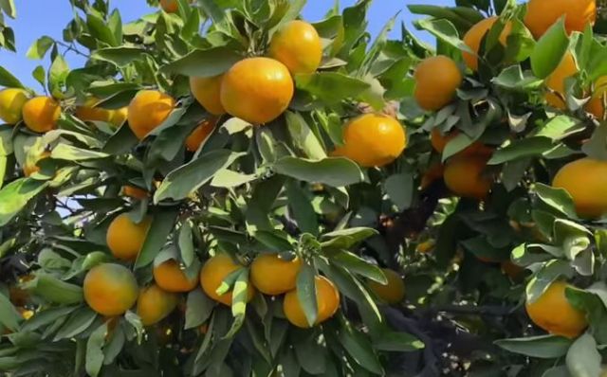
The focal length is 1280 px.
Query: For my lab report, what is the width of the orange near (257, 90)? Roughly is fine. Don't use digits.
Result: Seven centimetres
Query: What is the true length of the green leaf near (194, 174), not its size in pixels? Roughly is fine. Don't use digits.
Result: Ten centimetres
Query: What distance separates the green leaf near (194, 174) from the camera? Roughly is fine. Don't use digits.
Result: One hundred twenty-two centimetres
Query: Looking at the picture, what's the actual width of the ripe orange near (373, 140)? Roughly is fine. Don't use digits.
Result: Seven centimetres
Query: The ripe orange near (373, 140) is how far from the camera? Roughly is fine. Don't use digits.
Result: One hundred thirty centimetres
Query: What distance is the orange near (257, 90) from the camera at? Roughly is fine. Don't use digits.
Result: One hundred seventeen centimetres
